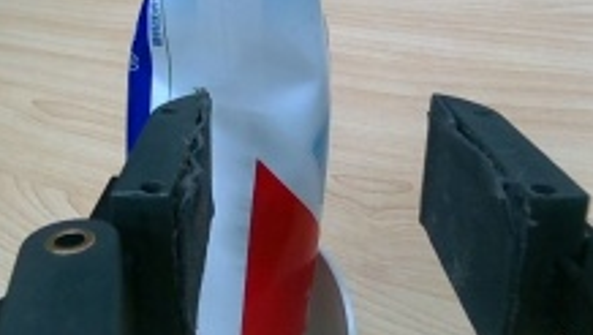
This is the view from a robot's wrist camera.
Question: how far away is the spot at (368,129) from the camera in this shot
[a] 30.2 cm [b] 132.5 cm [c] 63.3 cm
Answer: a

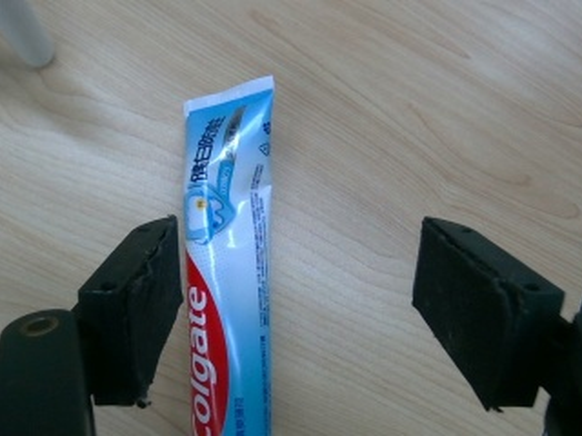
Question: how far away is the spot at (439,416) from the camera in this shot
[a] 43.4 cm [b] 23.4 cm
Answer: b

